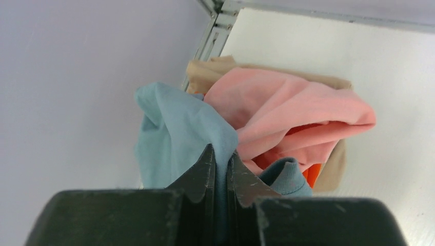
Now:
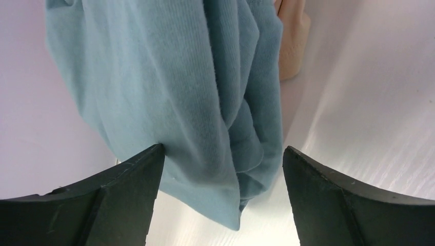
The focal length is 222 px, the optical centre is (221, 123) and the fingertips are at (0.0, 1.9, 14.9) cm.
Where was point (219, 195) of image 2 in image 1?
out of view
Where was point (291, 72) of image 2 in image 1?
[334, 187]
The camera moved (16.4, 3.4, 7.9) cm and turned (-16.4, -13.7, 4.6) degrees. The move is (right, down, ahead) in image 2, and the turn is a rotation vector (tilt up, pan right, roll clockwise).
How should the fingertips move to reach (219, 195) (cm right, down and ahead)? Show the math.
Same point in image 1: out of view, so can't triangulate
Estimated depth ~ 16.4 cm
Right of the camera = (x - centre x) * depth / focal length = (219 - 221) * 16.4 / 222 = -0.1 cm
Down from the camera = (y - centre y) * depth / focal length = (195 - 123) * 16.4 / 222 = 5.3 cm
From the fingertips = (right, down, depth) - fingertips = (-0.1, 5.3, 16.4) - (0.0, 1.9, 14.9) = (-0.1, 3.4, 1.5) cm
If I closed now, would that point be between the fingertips? no
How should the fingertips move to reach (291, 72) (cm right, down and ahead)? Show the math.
Same point in image 1: (334, 187)
Lens distortion: small
Corrected for the turn = (334, 187) rotated by (16.4, 13.7, -4.6) degrees = (409, 114)
Shift in x = 409 - 291 = 118 px
Pixels from centre = 409 - 221 = 188 px
Depth = (focal length * move right - pixels from centre * move ahead) / shift = (222 * 16.4 - 188 * 7.9) / 118 = (3640.8 - 1485.2) / 118 = 2155.6 / 118 = 18.3 cm
Right of the camera = (x - centre x) * depth / focal length = (291 - 221) * 18.3 / 222 = 5.8 cm
Down from the camera = (y - centre y) * depth / focal length = (72 - 123) * 18.3 / 222 = -4.2 cm
From the fingertips = (right, down, depth) - fingertips = (5.8, -4.2, 18.3) - (0.0, 1.9, 14.9) = (5.8, -6.1, 3.4) cm
If I closed now, would that point be between the fingertips? no
